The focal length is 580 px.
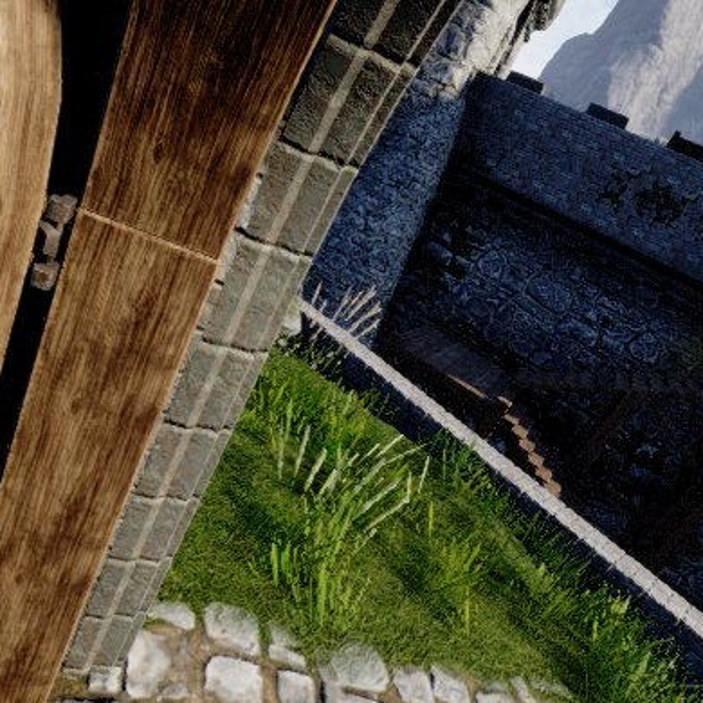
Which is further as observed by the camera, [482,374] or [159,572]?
[482,374]

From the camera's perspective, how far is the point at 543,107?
17.1 meters

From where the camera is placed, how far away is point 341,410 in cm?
658

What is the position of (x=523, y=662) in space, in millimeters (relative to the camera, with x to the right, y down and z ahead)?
(1213, 2230, 4226)

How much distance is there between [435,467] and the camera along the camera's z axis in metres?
6.36

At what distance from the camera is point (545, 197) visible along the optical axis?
57.0 feet

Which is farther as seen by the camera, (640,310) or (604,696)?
(640,310)

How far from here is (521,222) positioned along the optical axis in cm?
1822

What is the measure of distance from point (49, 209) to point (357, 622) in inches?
129

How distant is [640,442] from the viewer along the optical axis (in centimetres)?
1782

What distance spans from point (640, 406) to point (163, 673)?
17.6 meters

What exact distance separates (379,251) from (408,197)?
5.75 ft

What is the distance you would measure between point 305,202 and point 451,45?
16.6 meters

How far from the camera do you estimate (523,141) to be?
1740 cm

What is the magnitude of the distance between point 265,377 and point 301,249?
13.8 ft

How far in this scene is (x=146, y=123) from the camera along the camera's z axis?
142 centimetres

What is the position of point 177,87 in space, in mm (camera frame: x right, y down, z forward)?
(-424, -637, 1370)

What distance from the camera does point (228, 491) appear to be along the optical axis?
4252 mm

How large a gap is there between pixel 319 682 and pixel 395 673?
0.58 metres

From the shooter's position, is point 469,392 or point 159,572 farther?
point 469,392

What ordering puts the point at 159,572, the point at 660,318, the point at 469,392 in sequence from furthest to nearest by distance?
the point at 660,318, the point at 469,392, the point at 159,572

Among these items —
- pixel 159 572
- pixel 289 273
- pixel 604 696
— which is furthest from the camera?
pixel 604 696

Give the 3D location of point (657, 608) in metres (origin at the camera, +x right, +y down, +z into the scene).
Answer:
(3.07, 2.62, 6.13)
